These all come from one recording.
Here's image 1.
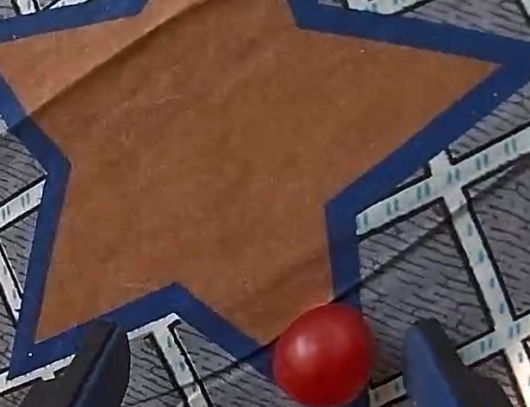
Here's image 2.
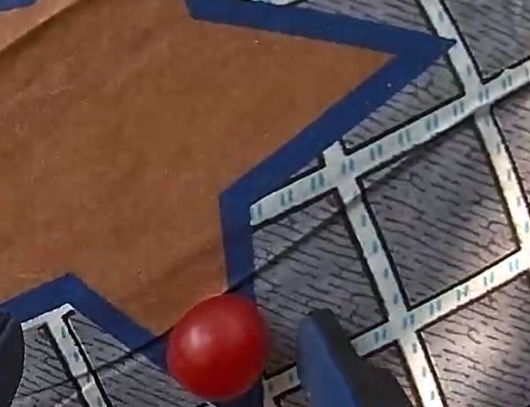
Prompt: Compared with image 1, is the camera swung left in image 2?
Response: no

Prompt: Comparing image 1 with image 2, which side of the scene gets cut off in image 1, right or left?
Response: right

